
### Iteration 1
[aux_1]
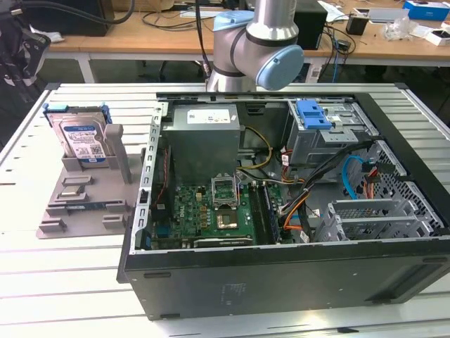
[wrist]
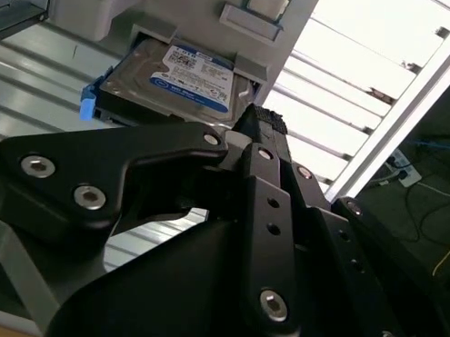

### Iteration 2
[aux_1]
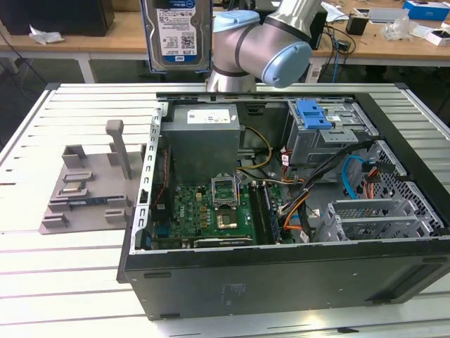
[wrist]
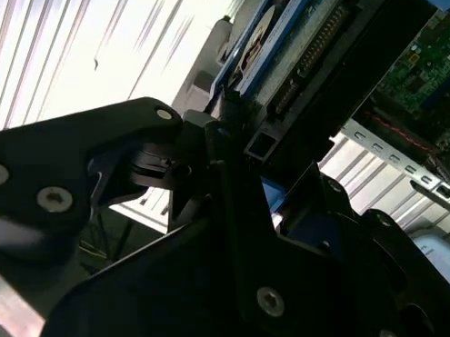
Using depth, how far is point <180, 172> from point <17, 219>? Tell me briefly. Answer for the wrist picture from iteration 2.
56 millimetres
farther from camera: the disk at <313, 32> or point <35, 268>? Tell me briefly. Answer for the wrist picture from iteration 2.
The disk at <313, 32>, by depth.
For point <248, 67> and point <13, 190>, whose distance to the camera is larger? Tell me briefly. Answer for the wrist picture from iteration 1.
Looks like point <248, 67>.
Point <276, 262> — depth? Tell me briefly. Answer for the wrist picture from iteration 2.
Looks like 77 millimetres.
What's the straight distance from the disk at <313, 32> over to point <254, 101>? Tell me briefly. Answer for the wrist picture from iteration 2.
About 37 millimetres.
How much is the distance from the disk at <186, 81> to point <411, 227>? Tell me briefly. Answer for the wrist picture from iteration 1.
Around 1559 millimetres.
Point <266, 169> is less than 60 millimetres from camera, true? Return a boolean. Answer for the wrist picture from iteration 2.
false
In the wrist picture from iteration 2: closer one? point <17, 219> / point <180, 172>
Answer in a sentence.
I'd say point <17, 219>.
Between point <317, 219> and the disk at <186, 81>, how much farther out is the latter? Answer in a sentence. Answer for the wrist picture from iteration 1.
I'd say 172 millimetres.
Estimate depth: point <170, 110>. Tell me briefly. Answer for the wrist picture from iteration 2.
Close to 112 millimetres.
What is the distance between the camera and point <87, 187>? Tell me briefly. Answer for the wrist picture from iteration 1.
About 75 millimetres from the camera.
